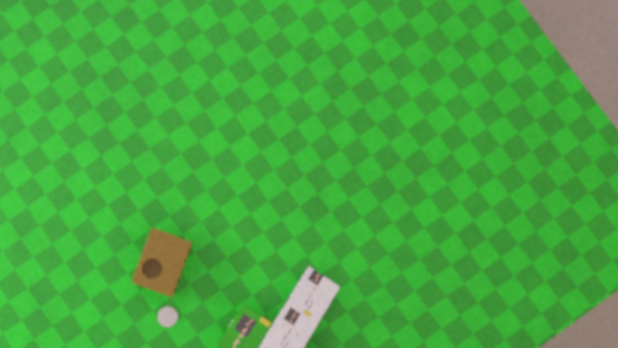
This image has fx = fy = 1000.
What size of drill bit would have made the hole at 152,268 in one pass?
2.3 cm
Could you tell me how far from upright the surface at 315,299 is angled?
76 degrees
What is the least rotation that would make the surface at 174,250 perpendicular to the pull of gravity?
1 degree
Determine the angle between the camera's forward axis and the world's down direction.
7 degrees
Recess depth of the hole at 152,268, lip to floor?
1.2 cm
